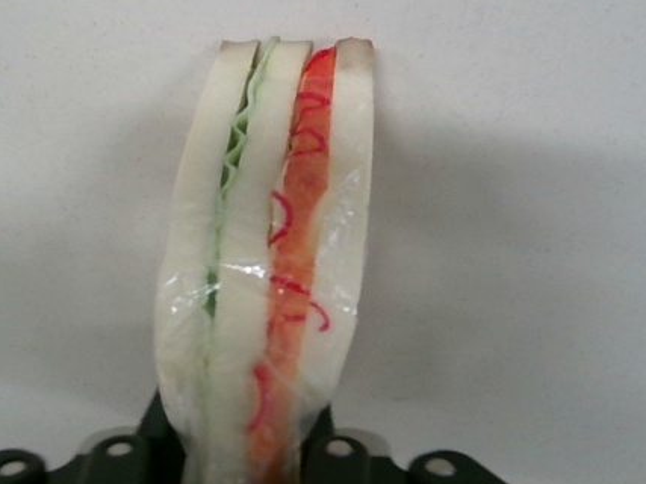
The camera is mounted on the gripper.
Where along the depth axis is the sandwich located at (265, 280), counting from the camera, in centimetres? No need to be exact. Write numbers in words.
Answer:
twelve centimetres
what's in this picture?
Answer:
a plastic-wrapped sandwich with green and orange-red fillings is held between black gripper fingers over a plain pale surface.
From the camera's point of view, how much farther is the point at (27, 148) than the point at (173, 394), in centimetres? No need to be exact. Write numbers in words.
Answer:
seven centimetres
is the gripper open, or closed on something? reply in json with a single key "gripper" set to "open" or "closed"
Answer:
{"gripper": "closed"}
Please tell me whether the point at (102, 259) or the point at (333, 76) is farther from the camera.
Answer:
the point at (102, 259)
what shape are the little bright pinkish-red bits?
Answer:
they're thin, curved strips, some bent like little hooks.
